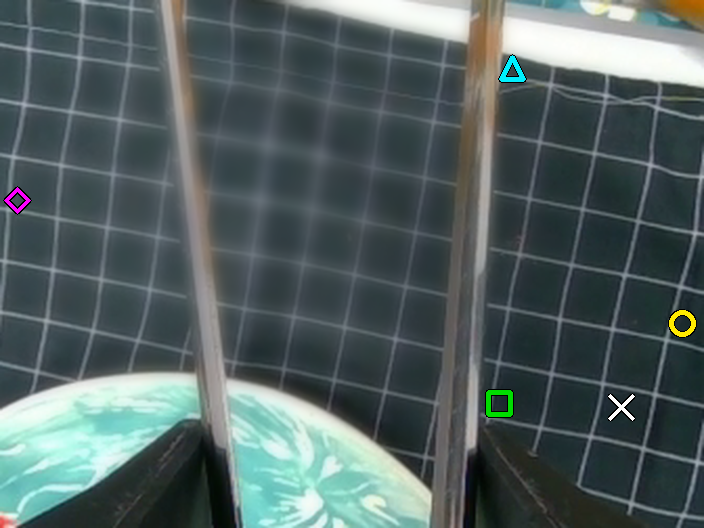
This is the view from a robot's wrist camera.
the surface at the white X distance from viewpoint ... 10 in
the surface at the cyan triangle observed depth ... 10 in
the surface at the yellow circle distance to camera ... 10 in
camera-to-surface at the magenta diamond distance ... 10 in
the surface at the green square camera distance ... 10 in
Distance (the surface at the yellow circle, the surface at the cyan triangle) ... 4 in
